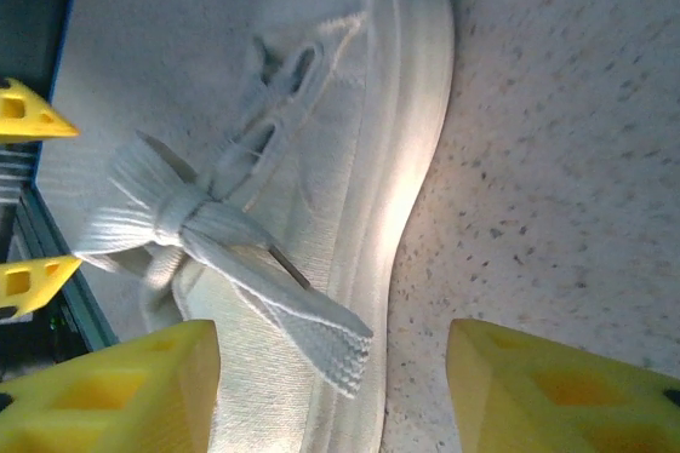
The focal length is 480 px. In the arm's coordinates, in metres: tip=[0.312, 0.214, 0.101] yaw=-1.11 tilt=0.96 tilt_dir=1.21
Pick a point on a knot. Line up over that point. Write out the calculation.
Knot: at (176, 207)
Going straight down, the gripper lands at: (529, 304)
Offset right in the image ≈ -0.081 m
Offset up in the image ≈ 0.033 m
Image right, in the arm's axes = (cos(yaw), sin(yaw)) = (cos(-1.11), sin(-1.11)) = (0.445, -0.896)
Image up, in the arm's axes = (-sin(yaw), cos(yaw)) = (0.896, 0.445)
Move = offset right × image right + offset up × image up = -0.081 × (0.445, -0.896) + 0.033 × (0.896, 0.445) = (-0.006, 0.087) m
New position = tip + move = (0.312, 0.214) + (-0.006, 0.087) = (0.306, 0.301) m
Length of the move = √((-0.006)² + 0.087²) = 0.087 m
Lined up to begin with (within 0.02 m)? 0.087 ≥ 0.02, so no
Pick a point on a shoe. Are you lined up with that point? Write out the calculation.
Shoe: at (290, 225)
Going straight down, the gripper lands at: (529, 304)
Offset right in the image ≈ -0.058 m
Offset up in the image ≈ 0.028 m
Image right, in the arm's axes = (cos(yaw), sin(yaw)) = (cos(-1.11), sin(-1.11)) = (0.445, -0.896)
Image up, in the arm's axes = (-sin(yaw), cos(yaw)) = (0.896, 0.445)
Move = offset right × image right + offset up × image up = -0.058 × (0.445, -0.896) + 0.028 × (0.896, 0.445) = (-0.001, 0.064) m
New position = tip + move = (0.312, 0.214) + (-0.001, 0.064) = (0.311, 0.278) m
Length of the move = √((-0.001)² + 0.064²) = 0.064 m
Lined up (within 0.02 m)? 0.064 ≥ 0.02, so no
